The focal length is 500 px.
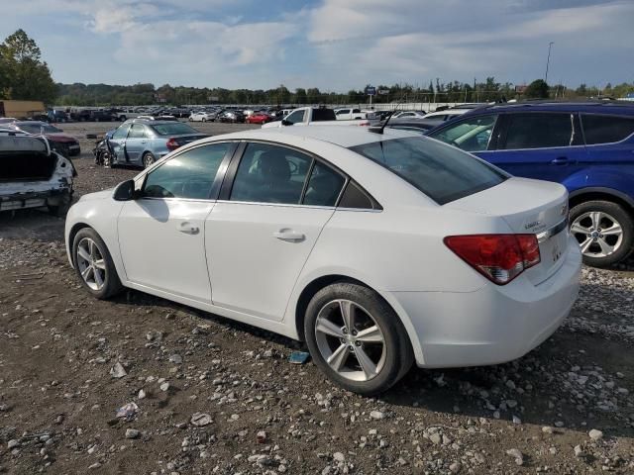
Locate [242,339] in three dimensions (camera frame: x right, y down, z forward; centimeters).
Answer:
(-60, 83, 406)

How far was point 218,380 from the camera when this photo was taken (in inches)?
137

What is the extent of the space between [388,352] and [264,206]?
131cm

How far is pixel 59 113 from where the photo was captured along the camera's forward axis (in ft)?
198

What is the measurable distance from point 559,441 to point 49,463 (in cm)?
277

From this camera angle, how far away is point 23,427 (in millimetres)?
3025

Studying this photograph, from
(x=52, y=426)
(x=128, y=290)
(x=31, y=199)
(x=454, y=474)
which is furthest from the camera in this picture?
(x=31, y=199)

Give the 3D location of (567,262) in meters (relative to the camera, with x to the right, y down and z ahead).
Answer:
(1.60, 0.16, 3.22)

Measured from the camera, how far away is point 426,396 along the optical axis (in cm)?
320

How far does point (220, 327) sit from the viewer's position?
4297 mm

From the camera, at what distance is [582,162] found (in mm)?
5551

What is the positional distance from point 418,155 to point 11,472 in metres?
3.09

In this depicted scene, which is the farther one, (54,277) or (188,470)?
(54,277)

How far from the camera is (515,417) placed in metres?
2.96

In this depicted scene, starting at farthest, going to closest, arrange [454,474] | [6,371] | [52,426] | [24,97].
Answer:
[24,97]
[6,371]
[52,426]
[454,474]

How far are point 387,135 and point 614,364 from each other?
2.29 metres

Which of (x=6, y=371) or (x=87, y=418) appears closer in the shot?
(x=87, y=418)

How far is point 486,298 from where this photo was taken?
264cm

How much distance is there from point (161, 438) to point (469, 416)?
180cm

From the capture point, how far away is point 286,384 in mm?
3396

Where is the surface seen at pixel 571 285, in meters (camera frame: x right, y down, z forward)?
(1.57, 0.30, 3.11)

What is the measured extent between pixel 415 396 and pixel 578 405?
3.17 ft

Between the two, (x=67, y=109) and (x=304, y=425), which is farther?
(x=67, y=109)
